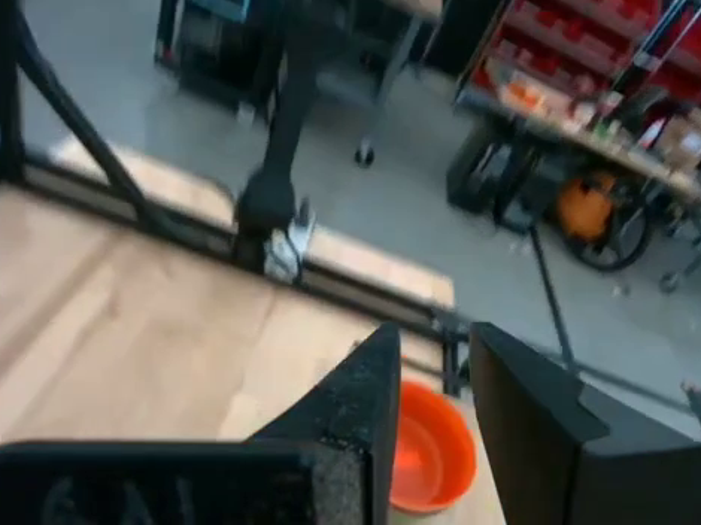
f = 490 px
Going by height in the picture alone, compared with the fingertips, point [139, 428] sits lower.
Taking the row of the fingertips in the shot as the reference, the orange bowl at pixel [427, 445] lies below it.
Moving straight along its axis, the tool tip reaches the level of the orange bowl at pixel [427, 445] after 26.2 cm.
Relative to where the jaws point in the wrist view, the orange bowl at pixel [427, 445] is 25.8 cm down.
